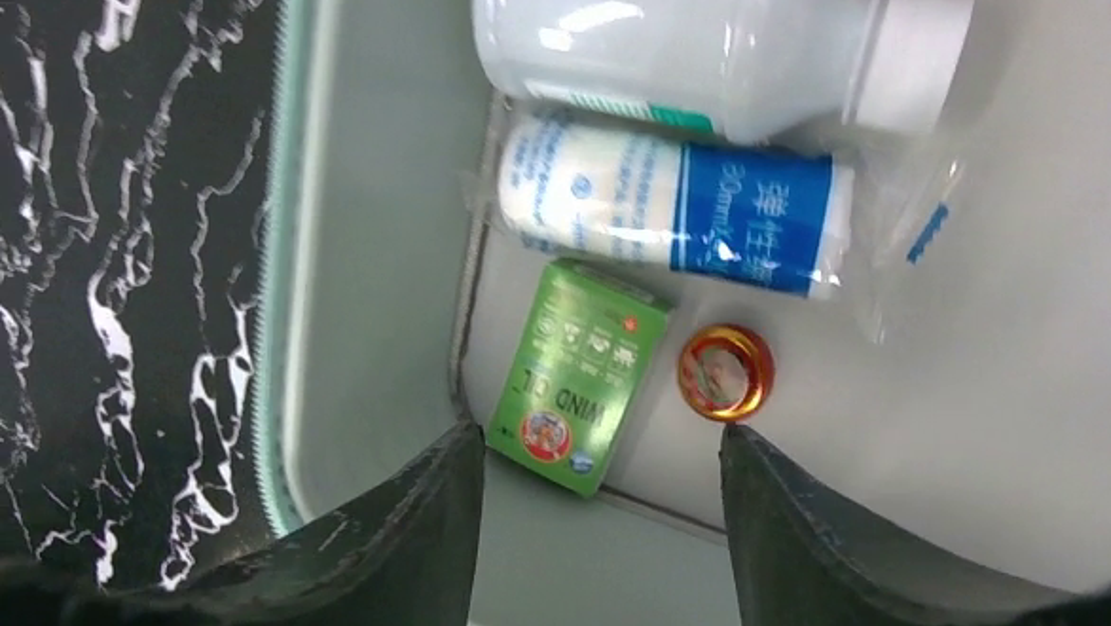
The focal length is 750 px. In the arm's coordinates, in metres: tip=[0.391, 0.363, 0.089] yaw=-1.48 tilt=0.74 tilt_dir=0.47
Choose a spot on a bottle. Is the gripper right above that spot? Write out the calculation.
Bottle: pixel (696, 19)
Going straight down, the gripper lands at: (674, 378)
Gap right in the image ≈ 0.014 m
Gap up in the image ≈ 0.082 m
Image right, in the arm's axes = (cos(yaw), sin(yaw)) = (cos(-1.48), sin(-1.48)) = (0.091, -0.996)
Image up, in the arm's axes = (-sin(yaw), cos(yaw)) = (0.996, 0.091)
Move = gap right * image right + gap up * image up = 0.014 * (0.091, -0.996) + 0.082 * (0.996, 0.091) = (0.083, -0.006) m
Target = tip + move = (0.391, 0.363) + (0.083, -0.006) = (0.474, 0.357) m
Length of the move = sqrt(0.083^2 + (-0.006)^2) = 0.083 m
Lined up (within 0.02 m)? 0.083 >= 0.02, so no
